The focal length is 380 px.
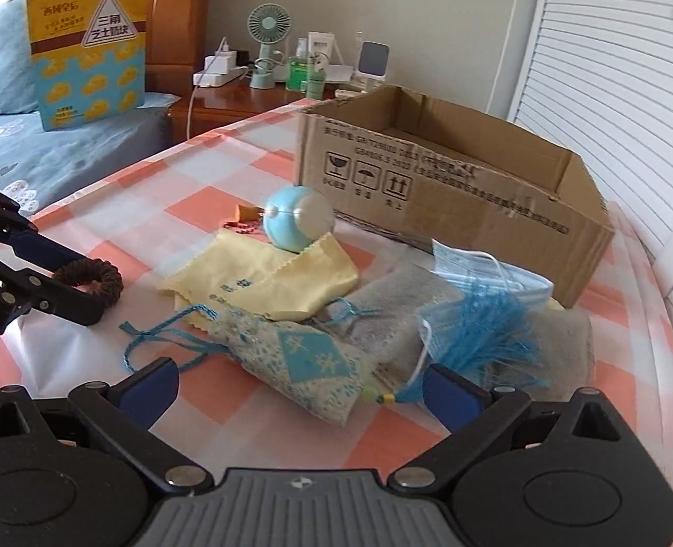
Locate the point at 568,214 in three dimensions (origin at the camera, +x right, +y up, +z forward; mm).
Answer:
(159, 40, 230)

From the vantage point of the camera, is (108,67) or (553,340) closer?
(553,340)

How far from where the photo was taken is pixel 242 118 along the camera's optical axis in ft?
2.230

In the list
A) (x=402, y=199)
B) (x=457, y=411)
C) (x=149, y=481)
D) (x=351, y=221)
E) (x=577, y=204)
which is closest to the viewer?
(x=149, y=481)

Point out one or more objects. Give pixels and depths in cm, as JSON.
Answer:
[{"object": "patterned sachet", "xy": [308, 360], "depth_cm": 17.1}, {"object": "bed", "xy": [53, 151], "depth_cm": 53.0}]

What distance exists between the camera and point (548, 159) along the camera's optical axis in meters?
0.426

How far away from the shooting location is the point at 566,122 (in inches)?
27.12

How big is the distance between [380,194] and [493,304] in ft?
0.421

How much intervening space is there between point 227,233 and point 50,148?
54.8 centimetres

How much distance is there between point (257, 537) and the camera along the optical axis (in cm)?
4.3

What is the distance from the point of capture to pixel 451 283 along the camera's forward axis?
24.3 centimetres

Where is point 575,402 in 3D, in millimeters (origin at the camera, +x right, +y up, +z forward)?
(58, -31, 77)

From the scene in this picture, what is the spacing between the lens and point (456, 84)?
981 millimetres

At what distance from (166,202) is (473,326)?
0.258 m

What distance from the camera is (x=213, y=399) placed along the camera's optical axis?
172 millimetres

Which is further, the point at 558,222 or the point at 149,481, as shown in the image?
the point at 558,222

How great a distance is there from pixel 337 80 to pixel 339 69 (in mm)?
81

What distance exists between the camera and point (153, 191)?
1.025 feet
